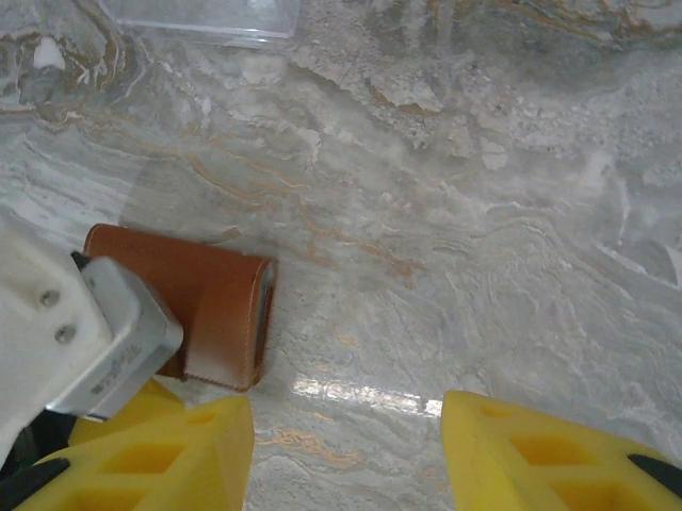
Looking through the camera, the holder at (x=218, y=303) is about 206 mm away.
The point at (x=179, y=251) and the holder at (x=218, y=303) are 37 mm apart.
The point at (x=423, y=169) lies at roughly 206 mm from the camera.
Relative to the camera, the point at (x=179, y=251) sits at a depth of 217 mm.
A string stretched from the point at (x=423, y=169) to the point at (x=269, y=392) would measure 149 mm.
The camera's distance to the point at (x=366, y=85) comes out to 207 mm.
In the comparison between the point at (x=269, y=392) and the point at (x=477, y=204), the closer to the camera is the point at (x=477, y=204).
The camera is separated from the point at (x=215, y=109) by 224 mm.
